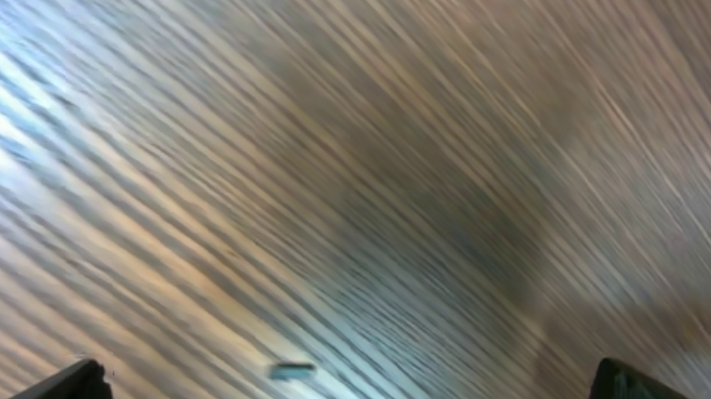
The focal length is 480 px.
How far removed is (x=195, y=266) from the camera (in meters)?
0.118

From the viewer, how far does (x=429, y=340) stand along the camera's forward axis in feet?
0.439

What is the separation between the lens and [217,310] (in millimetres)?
124

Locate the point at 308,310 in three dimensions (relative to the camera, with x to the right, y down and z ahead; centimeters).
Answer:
(-1.3, 2.9, 12.6)

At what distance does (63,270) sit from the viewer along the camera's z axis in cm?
11.6

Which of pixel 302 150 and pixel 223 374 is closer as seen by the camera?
pixel 302 150

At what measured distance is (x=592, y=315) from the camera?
0.444 ft

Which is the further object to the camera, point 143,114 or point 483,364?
point 483,364

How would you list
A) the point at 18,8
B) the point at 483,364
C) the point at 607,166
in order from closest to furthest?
the point at 18,8 < the point at 607,166 < the point at 483,364

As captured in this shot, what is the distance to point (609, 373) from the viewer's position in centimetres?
8.9

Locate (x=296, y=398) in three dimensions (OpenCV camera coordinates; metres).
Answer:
(-0.017, 0.058, 0.138)

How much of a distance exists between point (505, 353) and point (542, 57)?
0.083 metres

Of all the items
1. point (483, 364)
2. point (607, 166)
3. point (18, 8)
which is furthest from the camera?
point (483, 364)

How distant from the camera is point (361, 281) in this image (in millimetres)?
124

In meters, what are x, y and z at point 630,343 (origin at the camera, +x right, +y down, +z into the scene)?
(0.081, 0.043, 0.141)

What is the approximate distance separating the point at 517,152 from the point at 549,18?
29 mm

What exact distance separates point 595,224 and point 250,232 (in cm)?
8.8

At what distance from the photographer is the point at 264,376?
0.134 metres

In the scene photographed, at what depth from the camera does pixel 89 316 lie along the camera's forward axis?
12.1 cm

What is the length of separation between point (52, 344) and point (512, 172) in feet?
0.412

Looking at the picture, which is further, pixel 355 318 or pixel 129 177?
pixel 355 318

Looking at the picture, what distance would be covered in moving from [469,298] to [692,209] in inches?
2.44

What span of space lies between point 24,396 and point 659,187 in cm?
14.2
